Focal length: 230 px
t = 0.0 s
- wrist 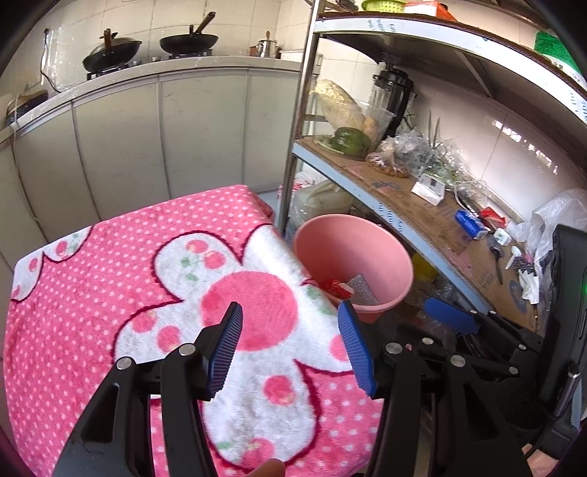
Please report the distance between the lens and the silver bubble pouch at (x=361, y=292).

49.9 cm

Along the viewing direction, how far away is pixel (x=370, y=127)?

51.7 cm

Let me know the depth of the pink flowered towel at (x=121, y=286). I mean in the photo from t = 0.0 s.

23.2 cm

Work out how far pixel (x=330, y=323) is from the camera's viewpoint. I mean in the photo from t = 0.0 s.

23.5 cm

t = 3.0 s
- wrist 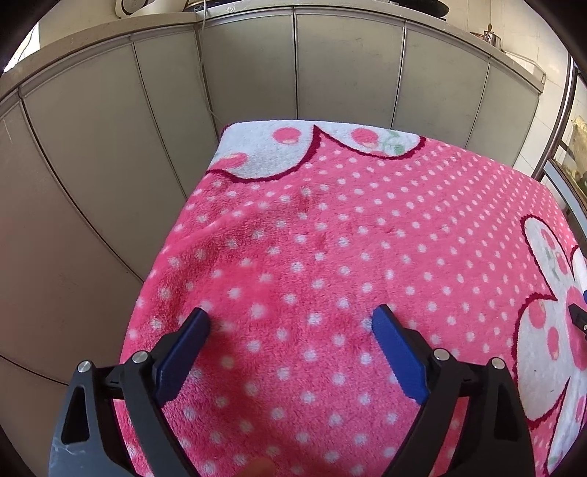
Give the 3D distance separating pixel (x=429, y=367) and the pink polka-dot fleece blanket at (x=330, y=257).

8.5 cm

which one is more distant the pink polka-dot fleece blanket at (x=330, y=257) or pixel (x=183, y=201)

pixel (x=183, y=201)

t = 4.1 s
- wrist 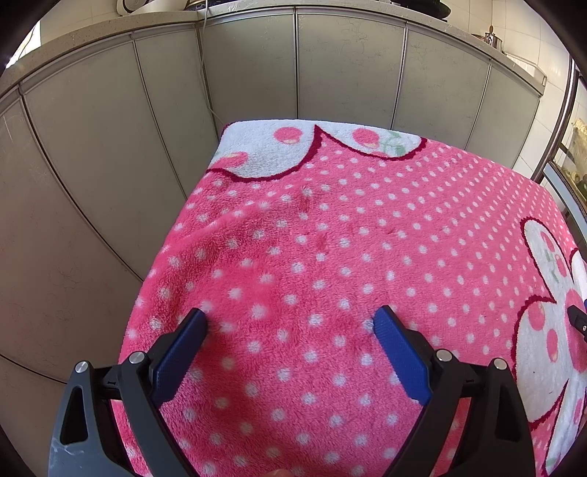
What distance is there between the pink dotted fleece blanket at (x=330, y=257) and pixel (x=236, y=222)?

6.3 cm

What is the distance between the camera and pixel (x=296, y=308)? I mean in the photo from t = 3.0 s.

11.7 cm

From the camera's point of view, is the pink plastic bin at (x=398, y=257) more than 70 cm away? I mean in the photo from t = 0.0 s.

no

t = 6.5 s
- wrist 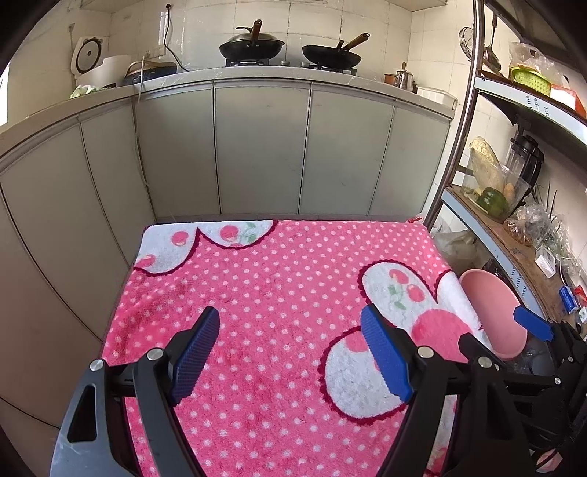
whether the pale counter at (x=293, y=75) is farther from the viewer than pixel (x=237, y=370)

yes

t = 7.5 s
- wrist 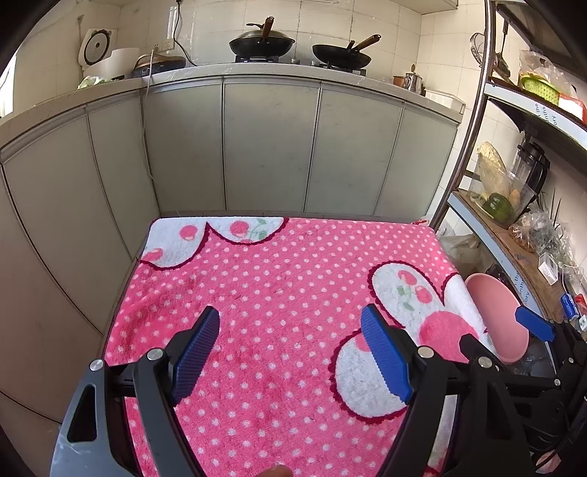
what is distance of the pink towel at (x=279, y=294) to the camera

27.2 cm

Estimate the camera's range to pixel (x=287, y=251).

32.5 cm

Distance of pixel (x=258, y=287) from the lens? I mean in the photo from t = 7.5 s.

27.6 cm

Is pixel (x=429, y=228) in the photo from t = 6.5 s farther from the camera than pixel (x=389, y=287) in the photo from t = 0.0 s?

yes

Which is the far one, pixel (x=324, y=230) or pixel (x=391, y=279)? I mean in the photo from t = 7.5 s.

pixel (x=324, y=230)

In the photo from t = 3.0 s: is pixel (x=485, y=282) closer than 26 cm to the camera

yes

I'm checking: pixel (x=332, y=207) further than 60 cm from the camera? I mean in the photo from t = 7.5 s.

yes

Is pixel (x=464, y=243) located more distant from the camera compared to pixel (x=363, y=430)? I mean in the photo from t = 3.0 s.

yes

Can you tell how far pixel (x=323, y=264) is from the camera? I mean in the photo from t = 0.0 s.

50.0 cm

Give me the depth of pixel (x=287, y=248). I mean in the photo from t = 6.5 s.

33.6 cm

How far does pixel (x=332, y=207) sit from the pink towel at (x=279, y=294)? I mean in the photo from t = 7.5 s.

94.6 cm

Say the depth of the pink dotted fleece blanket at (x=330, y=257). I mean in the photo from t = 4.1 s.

13.5 cm

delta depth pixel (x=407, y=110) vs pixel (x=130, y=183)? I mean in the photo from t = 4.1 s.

22.9 cm

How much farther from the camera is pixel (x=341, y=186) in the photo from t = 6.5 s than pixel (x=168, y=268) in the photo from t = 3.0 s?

95.4 cm

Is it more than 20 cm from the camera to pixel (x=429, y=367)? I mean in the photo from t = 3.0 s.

no

